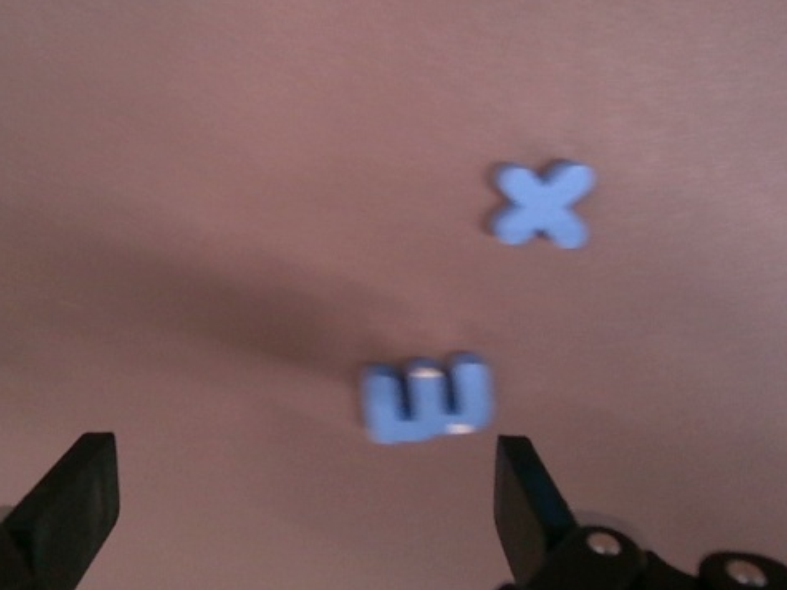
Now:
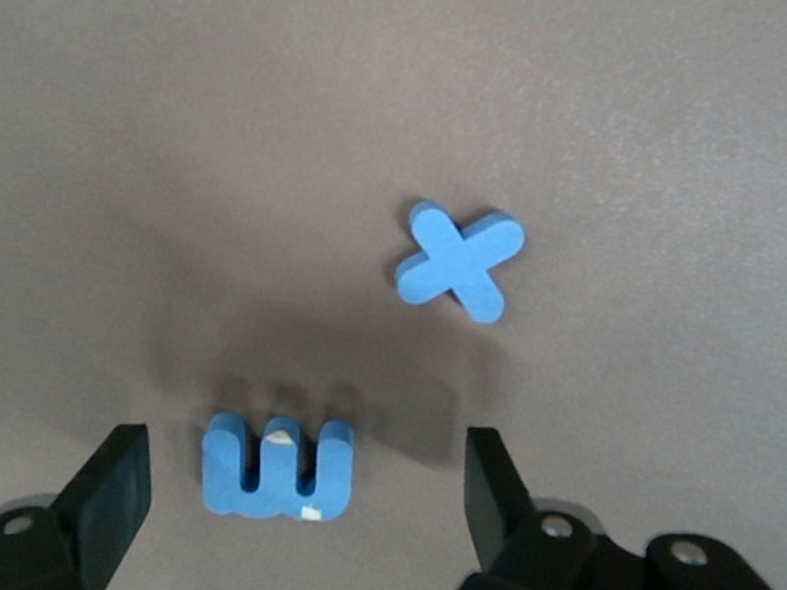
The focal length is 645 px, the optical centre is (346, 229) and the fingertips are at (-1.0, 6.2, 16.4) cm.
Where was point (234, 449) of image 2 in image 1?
[387, 390]
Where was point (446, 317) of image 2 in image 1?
[540, 250]
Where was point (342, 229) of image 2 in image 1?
[442, 198]
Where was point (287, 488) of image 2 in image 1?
[438, 411]
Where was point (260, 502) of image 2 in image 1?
[419, 427]
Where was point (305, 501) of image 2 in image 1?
[455, 419]
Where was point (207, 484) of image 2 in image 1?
[371, 422]
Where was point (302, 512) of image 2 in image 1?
[455, 429]
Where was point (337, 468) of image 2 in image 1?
[475, 388]
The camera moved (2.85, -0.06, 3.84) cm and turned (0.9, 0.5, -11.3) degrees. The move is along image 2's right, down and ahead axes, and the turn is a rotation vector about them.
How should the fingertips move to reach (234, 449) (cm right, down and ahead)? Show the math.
Same point in image 1: (387, 390)
Lens distortion: small
With the camera's turn undone = (387, 390) rotated by (-0.9, -0.5, 11.3) degrees = (348, 405)
Disparity in x = 348 − 234 = 114 px
Pixels from centre = 348 − 346 = 2 px
Depth = (focal length × move right − pixels from centre × move ahead) / disparity = (645 × 2.85 − 2 × 3.84) / 114 = (1838.25 − 7.68) / 114 = 1830.57 / 114 = 16.1 cm
Right of the camera = (x − centre x) × depth / focal length = (234 − 346) × 16.1 / 645 = -2.8 cm
Down from the camera = (y − centre y) × depth / focal length = (449 − 229) × 16.1 / 645 = 5.5 cm
From the fingertips = (right, down, depth) − fingertips = (-2.8, 5.5, 16.1) − (-1.0, 6.2, 16.4) = (-1.8, -0.7, -0.3) cm
Between the fingers? yes
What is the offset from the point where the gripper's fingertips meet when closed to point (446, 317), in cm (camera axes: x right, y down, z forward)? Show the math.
Same point in image 1: (540, 250)
Lens distortion: small
With the camera's turn undone = (540, 250) rotated by (-0.9, -0.5, 11.3) degrees = (525, 297)
Disparity in x = 525 − 446 = 79 px
Pixels from centre = 525 − 346 = 179 px
Depth = (focal length × move right − pixels from centre × move ahead) / disparity = (645 × 2.85 − 179 × 3.84) / 79 = (1838.25 − 687.36) / 79 = 1150.89 / 79 = 14.6 cm
Right of the camera = (x − centre x) × depth / focal length = (446 − 346) × 14.6 / 645 = 2.3 cm
Down from the camera = (y − centre y) × depth / focal length = (317 − 229) × 14.6 / 645 = 2.0 cm
From the fingertips = (right, down, depth) − fingertips = (2.3, 2.0, 14.6) − (-1.0, 6.2, 16.4) = (3.3, -4.2, -1.8) cm
Between the fingers? no
